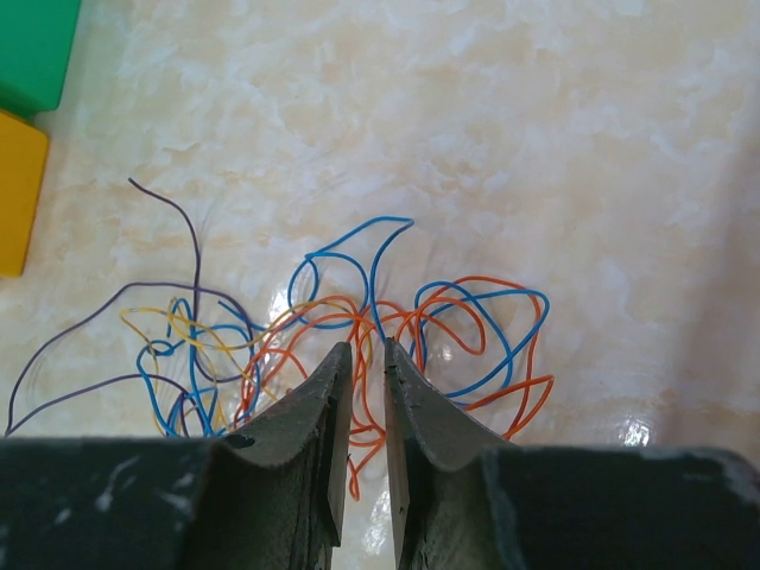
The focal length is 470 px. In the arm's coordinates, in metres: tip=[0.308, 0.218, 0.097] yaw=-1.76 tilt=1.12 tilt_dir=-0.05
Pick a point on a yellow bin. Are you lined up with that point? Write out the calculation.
Yellow bin: pixel (21, 143)
Where the gripper would land if lowered vertically: (418, 367)
Gap right in the image ≈ -0.255 m
Gap up in the image ≈ 0.147 m
Image right, in the arm's axes = (cos(yaw), sin(yaw)) = (cos(-1.76), sin(-1.76)) = (-0.188, -0.982)
Image up, in the arm's axes = (-sin(yaw), cos(yaw)) = (0.982, -0.188)
Move = gap right × image right + gap up × image up = -0.255 × (-0.188, -0.982) + 0.147 × (0.982, -0.188) = (0.192, 0.223) m
New position = tip + move = (0.308, 0.218) + (0.192, 0.223) = (0.500, 0.441) m
Length of the move = √(0.192² + 0.223²) = 0.294 m
Lined up (within 0.02 m)? 0.294 ≥ 0.02, so no
